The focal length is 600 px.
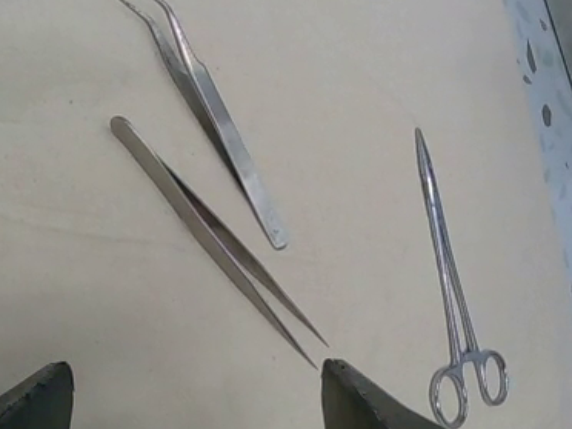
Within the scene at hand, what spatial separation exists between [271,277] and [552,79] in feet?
1.14

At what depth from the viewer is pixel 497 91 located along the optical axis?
42.0cm

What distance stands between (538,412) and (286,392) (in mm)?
211

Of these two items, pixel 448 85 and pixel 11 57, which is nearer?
pixel 11 57

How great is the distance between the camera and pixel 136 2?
23.2 centimetres

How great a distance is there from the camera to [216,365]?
0.22 meters

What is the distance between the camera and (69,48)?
0.683ft

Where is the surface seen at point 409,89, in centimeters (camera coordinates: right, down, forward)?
(6.8, -6.8, 34.8)

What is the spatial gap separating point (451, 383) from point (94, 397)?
0.665ft

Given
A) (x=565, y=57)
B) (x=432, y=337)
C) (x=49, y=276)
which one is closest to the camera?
(x=49, y=276)

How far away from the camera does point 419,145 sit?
34.3 centimetres

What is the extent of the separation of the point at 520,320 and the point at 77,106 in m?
0.30

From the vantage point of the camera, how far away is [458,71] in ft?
1.28

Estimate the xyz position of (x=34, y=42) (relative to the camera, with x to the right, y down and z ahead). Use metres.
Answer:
(-0.084, -0.058, 0.199)

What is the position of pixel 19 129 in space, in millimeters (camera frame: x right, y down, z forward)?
(-86, -27, 189)

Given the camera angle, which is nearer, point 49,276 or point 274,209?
point 49,276

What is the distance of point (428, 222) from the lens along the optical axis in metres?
0.33

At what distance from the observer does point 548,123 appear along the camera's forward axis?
472mm

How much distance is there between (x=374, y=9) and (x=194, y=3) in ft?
0.41

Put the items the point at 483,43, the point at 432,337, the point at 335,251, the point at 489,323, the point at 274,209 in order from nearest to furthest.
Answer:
the point at 274,209 < the point at 335,251 < the point at 432,337 < the point at 489,323 < the point at 483,43

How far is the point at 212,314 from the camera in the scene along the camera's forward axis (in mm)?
225

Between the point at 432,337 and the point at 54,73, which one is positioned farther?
the point at 432,337

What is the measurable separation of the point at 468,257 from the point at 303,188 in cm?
13.2
